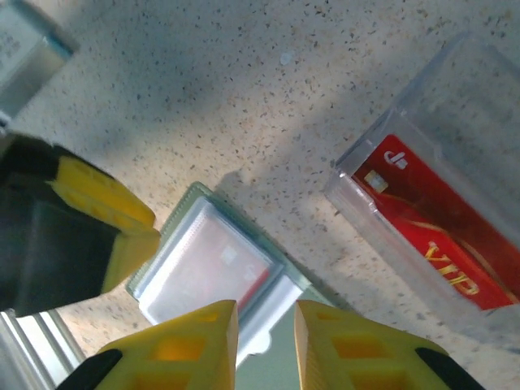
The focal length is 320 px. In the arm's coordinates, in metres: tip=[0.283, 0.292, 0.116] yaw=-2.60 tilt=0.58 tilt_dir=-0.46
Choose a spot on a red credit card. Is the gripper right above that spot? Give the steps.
Red credit card: pixel (456, 240)
Spot straight below the gripper: (323, 259)
Error right in the picture ≈ 0.063 m
Error up in the picture ≈ 0.018 m
Picture right, in the arm's axes = (cos(yaw), sin(yaw)) = (cos(-2.60), sin(-2.60)) = (-0.857, -0.516)
Picture up, in the arm's axes = (-sin(yaw), cos(yaw)) = (0.516, -0.857)
Move = error right × picture right + error up × picture up = 0.063 × (-0.857, -0.516) + 0.018 × (0.516, -0.857) = (-0.045, -0.048) m
New position = tip + move = (0.283, 0.292) + (-0.045, -0.048) = (0.238, 0.244) m
Length of the move = √((-0.045)² + (-0.048)²) = 0.066 m
Lined up (within 0.02 m)? 0.066 ≥ 0.02, so no
